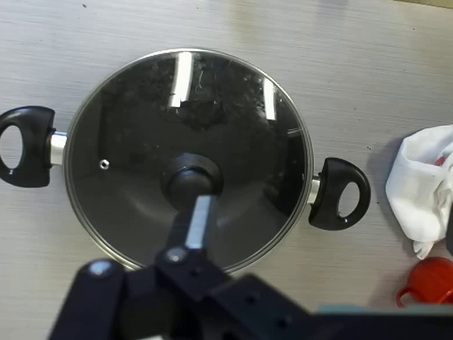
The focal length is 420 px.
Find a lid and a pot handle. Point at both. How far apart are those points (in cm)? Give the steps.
Lid: pixel (188, 130), depth ≈ 41.6 cm
Pot handle: pixel (31, 118), depth ≈ 40.2 cm
Difference in the image plane ≈ 14.7 cm
Depth difference = 41.6 − 40.2 = 1.4 cm
Straight-line distance = √(difference in the image plane² + depth difference²) = √(14.7² + 1.4²) = 14.8 cm
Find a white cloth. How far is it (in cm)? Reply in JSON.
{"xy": [442, 172], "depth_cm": 52.8}
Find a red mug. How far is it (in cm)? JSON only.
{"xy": [439, 284], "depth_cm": 56.2}
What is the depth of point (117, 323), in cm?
9.5
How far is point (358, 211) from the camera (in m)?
0.450
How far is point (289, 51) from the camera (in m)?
0.514
